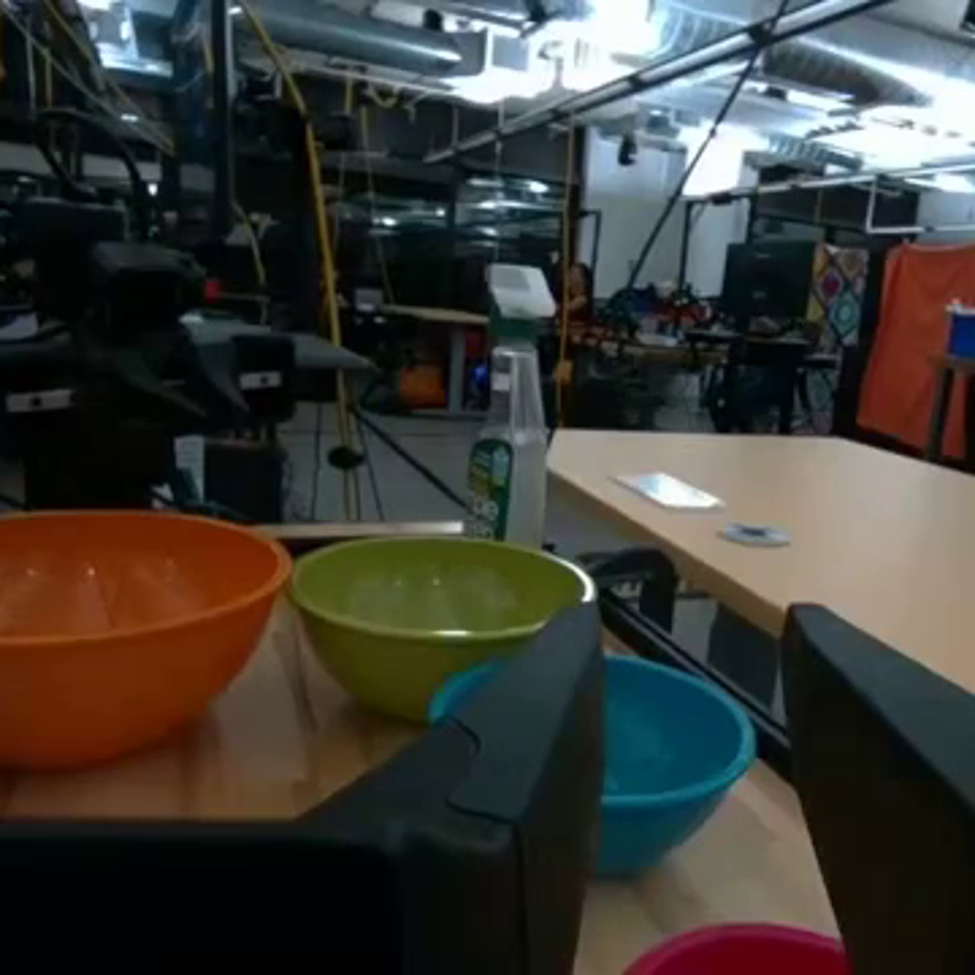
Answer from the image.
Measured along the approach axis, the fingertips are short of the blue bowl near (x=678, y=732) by twenty-nine centimetres.
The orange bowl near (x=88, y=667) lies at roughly thirty-eight centimetres from the camera.
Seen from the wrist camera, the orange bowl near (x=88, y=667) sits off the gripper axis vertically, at fifteen centimetres down.
